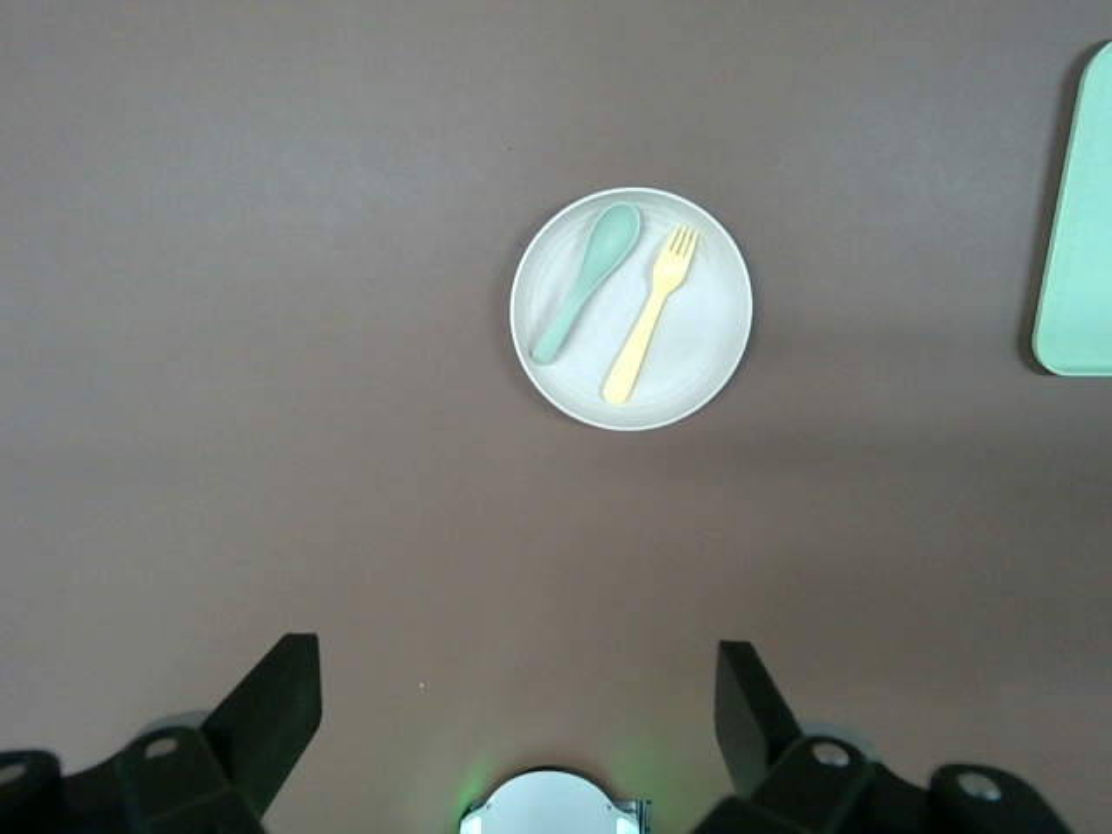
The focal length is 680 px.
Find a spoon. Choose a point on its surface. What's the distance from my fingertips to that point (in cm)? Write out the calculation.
Where the fingertips would meet: at (519, 679), depth ≈ 16.4 cm
Spoon: at (582, 284), depth ≈ 55.9 cm
Ahead = object depth - fingertip depth = 55.9 - 16.4 = 39.5 cm
Right of the fingertips ≈ 2.8 cm
Down from the fingertips ≈ -17.9 cm
Total distance = sqrt(ahead^2 + right^2 + down^2) = sqrt(39.5^2 + 2.8^2 + (-17.9)^2) = 43.5 cm
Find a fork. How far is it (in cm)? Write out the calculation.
Position in the image: (652, 313)
Edges: (614, 404), (688, 226)
Size in pixels = sqrt((688 - 614)^2 + (404 - 226)^2) = 193 px
Real size ≈ 16.1 cm
Depth = focal length * real size / size in pixels = 680 * 16.1 / 193 = 56.7 cm
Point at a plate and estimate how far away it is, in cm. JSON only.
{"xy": [704, 357], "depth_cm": 58.3}
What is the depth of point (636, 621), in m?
0.650
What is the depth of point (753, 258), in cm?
56.7
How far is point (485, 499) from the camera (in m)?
0.622
